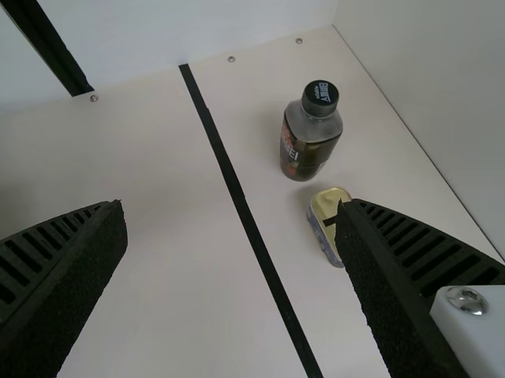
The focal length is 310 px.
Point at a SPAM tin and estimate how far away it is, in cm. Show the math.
Position in the image: (323, 208)
Opposite edges: (324, 252), (331, 188)
Size in the image = sqrt((331 - 324)^2 + (252 - 188)^2) = 64 px
True size: about 8.8 cm
Distance from the camera = focal length * true size / size in the image = 310 * 8.8 / 64 = 42.6 cm
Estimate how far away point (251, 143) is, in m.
0.505
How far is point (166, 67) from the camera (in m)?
0.569
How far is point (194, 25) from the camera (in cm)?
51.7
